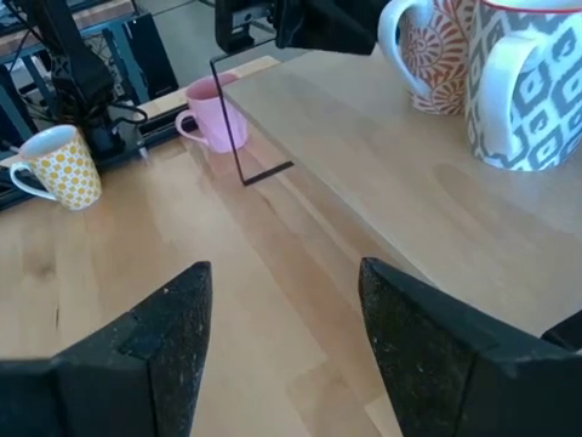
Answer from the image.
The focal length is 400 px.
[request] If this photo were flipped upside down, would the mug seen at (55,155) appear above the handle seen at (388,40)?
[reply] Yes
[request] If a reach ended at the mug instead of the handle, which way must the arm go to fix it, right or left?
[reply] Right
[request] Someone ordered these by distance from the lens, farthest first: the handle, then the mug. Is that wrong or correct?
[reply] Wrong
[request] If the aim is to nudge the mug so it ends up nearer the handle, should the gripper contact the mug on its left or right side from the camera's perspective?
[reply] Left
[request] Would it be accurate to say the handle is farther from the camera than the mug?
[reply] No
